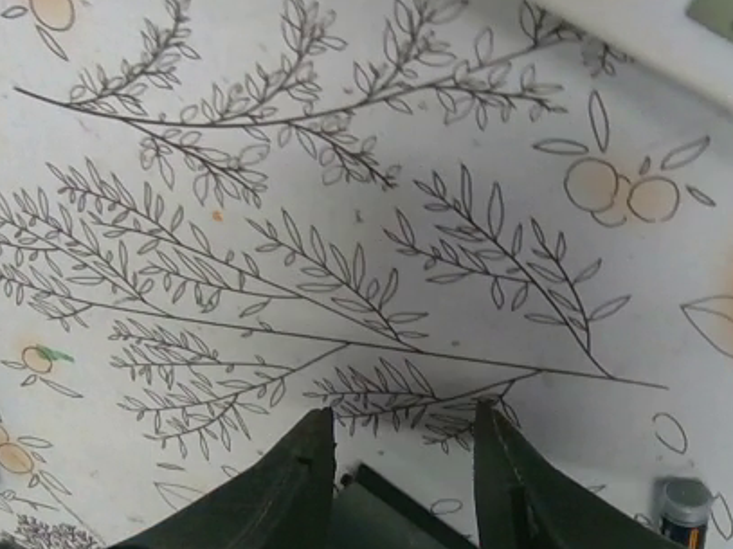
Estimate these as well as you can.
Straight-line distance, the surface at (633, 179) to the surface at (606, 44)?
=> 2.2 centimetres
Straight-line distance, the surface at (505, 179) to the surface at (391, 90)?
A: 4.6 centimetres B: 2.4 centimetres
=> B: 2.4 centimetres
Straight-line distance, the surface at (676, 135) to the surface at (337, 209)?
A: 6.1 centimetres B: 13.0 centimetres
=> A: 6.1 centimetres
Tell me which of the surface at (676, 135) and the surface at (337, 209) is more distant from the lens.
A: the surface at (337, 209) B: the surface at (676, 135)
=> A: the surface at (337, 209)
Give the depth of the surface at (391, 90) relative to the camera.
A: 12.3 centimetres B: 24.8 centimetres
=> A: 12.3 centimetres
